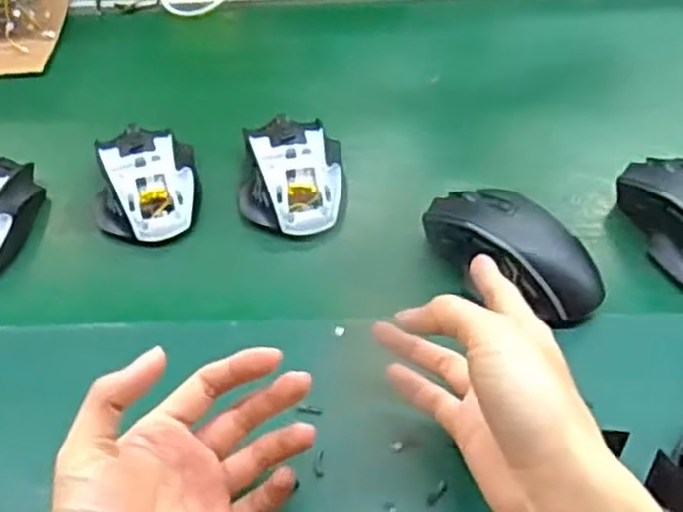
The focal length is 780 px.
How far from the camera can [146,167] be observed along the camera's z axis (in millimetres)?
525

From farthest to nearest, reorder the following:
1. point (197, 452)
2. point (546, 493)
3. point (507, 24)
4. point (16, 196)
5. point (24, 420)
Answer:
point (507, 24) → point (16, 196) → point (24, 420) → point (197, 452) → point (546, 493)

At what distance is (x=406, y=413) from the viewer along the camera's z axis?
42.1 cm

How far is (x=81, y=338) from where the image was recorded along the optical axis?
44.9 centimetres

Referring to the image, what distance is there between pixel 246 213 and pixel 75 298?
129 mm

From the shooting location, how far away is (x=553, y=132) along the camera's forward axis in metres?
0.719

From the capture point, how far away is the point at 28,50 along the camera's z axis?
26.76 inches

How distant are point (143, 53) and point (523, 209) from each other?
412mm

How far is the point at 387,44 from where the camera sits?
75.3 cm

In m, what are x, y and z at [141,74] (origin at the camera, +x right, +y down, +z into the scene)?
(-0.185, -0.167, 0.696)

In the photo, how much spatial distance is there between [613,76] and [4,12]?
558 mm

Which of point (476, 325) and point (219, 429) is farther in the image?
point (219, 429)

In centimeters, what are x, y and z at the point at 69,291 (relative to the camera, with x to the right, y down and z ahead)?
(-18.2, 2.4, 50.5)

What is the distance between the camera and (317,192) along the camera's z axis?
1.723 ft

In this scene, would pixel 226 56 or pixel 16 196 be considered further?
pixel 226 56

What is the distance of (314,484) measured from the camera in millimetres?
391

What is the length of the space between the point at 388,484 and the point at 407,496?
0.42 inches

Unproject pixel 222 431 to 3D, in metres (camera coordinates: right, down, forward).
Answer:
(-0.056, 0.082, 0.364)

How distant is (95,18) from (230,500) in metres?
0.530

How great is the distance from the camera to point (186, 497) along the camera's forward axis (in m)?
0.349

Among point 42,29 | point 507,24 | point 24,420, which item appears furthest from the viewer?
point 507,24

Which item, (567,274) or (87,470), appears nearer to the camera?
(87,470)

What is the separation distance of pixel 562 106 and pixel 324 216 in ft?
1.040
